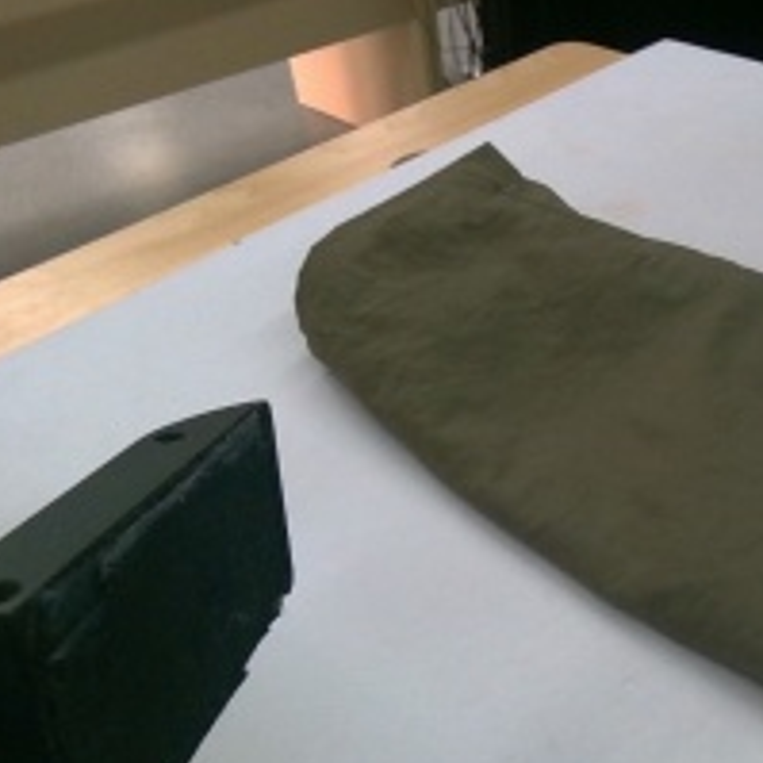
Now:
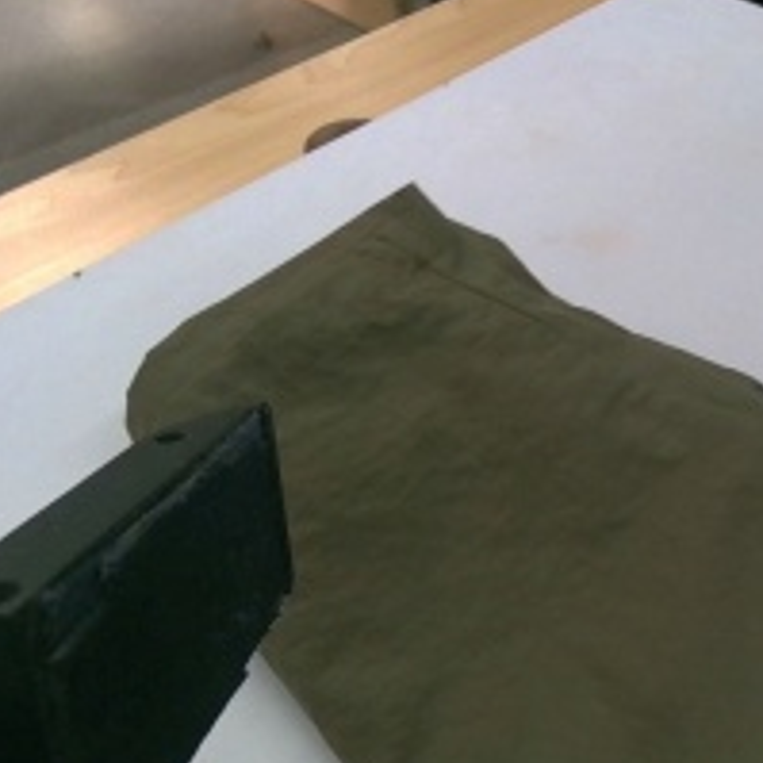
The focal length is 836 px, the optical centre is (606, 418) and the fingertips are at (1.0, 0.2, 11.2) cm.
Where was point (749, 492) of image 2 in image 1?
[732, 319]
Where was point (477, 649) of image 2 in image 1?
[546, 416]
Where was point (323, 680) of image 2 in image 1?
[442, 432]
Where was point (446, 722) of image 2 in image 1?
[527, 453]
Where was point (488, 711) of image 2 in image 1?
[556, 446]
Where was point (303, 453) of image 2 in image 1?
[421, 298]
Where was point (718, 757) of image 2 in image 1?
[714, 462]
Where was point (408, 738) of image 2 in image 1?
[502, 461]
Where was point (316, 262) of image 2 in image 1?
[425, 188]
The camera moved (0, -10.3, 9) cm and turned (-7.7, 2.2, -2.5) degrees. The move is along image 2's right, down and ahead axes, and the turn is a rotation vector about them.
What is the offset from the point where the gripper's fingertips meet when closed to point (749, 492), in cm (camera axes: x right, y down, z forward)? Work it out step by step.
Match in image 1: (732, 319)
Lens distortion: small
With the camera's turn undone = (732, 319) rotated by (7.7, -2.2, 2.5) degrees = (709, 208)
Shift in y = 208 − 492 = -284 px
Pixels from centre = 208 − 418 = -210 px
Depth = (focal length × move down − pixels from centre × move ahead) / shift = (836 × (-10.3) − (-210) × 9) / (-284) = (-8610.8 − (-1890)) / (-284) = -6720.8 / (-284) = 23.7 cm
Right of the camera = (x − centre x) × depth / focal length = (749 − 606) × 23.7 / 836 = 4.1 cm
Down from the camera = (y − centre y) × depth / focal length = (492 − 418) × 23.7 / 836 = 2.1 cm
Offset = (right, down, depth) − fingertips = (4.1, 2.1, 23.7) − (1.0, 0.2, 11.2) = (3.1, 1.9, 12.5) cm
Between the fingers? no
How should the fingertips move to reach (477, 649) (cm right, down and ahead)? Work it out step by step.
Match in image 1: (546, 416)
Lens distortion: small
With the camera's turn undone = (546, 416) rotated by (7.7, -2.2, 2.5) degrees = (515, 299)
Shift in y = 299 − 649 = -350 px
Pixels from centre = 299 − 418 = -119 px
Depth = (focal length × move down − pixels from centre × move ahead) / shift = (836 × (-10.3) − (-119) × 9) / (-350) = (-8610.8 − (-1071)) / (-350) = -7539.8 / (-350) = 21.5 cm
Right of the camera = (x − centre x) × depth / focal length = (477 − 606) × 21.5 / 836 = -3.3 cm
Down from the camera = (y − centre y) × depth / focal length = (649 − 418) × 21.5 / 836 = 5.9 cm
Offset = (right, down, depth) − fingertips = (-3.3, 5.9, 21.5) − (1.0, 0.2, 11.2) = (-4.3, 5.7, 10.3) cm
Between the fingers? no
